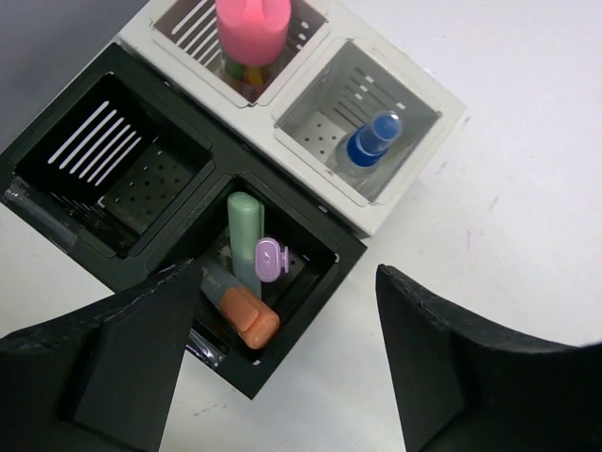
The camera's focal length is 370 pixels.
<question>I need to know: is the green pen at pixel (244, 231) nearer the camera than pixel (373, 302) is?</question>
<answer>yes</answer>
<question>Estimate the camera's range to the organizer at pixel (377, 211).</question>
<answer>~0.217 m</answer>
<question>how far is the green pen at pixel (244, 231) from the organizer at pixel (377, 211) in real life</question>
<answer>~0.082 m</answer>
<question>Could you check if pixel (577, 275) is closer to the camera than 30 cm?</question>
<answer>no</answer>
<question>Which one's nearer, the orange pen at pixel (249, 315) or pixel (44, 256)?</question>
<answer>the orange pen at pixel (249, 315)</answer>
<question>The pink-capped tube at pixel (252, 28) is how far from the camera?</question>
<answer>~0.200 m</answer>
